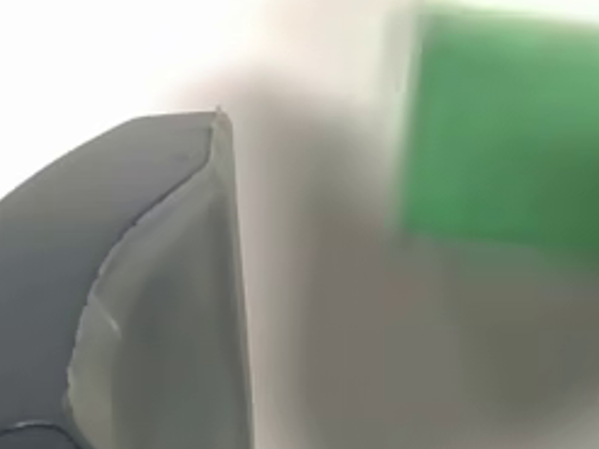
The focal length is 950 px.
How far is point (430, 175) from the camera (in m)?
0.171
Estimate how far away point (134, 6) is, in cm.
21.0
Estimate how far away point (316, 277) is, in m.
0.225
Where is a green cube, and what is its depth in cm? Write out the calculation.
Location: (532, 110)
Endpoints: (508, 244), (543, 19)
Span in the image = √((543 - 508)² + (244 - 19)²) = 228 px
Physical span ≈ 4.0 cm
Distance from the camera = focal length × physical span / span in the image = 950 × 4.0 / 228 = 16.7 cm
